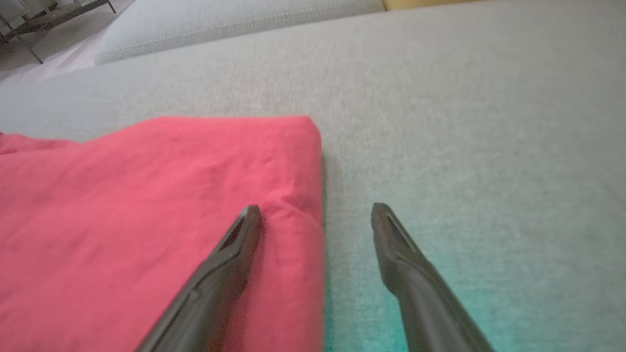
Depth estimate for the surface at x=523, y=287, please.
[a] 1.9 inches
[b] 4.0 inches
b

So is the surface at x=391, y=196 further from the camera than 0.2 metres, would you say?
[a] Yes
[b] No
b

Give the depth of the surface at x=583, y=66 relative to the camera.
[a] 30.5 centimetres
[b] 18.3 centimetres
b

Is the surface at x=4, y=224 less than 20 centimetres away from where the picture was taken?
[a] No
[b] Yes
b

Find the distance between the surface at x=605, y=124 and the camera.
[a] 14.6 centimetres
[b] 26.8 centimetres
a

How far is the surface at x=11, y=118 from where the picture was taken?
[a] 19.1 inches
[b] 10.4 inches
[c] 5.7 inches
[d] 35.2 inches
b

